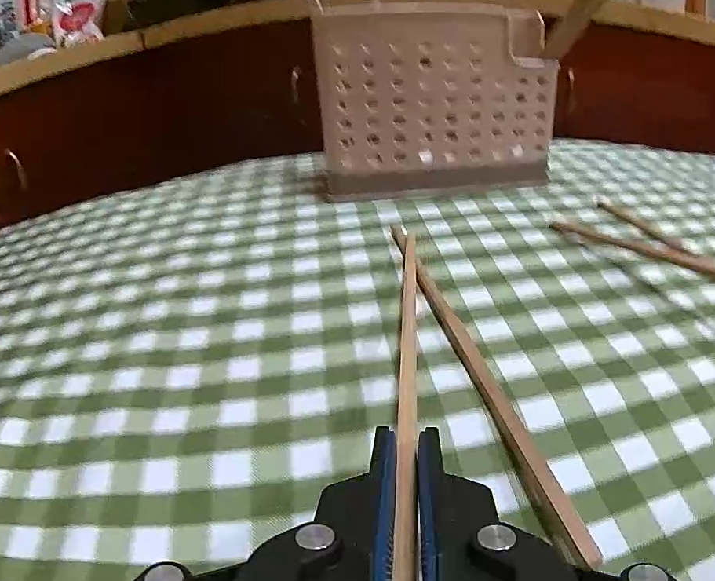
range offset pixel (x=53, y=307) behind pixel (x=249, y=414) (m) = 0.090
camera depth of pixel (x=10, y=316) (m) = 0.269
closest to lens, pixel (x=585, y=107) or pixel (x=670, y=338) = pixel (x=670, y=338)
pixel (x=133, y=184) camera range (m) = 0.820
